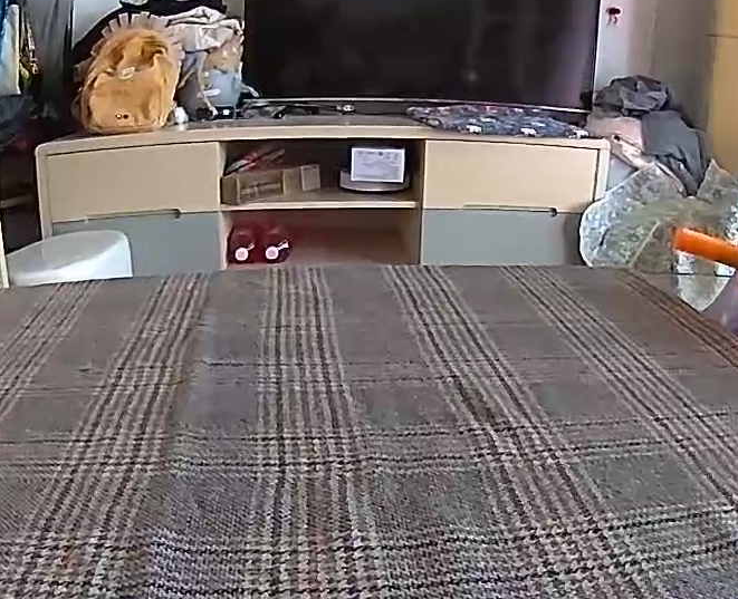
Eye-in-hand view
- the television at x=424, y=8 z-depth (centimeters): 193
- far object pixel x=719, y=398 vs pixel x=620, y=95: pixel x=620, y=95
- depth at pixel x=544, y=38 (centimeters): 198
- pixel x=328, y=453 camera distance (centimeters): 38
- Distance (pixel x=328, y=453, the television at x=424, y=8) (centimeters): 183
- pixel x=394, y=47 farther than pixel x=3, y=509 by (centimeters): 164
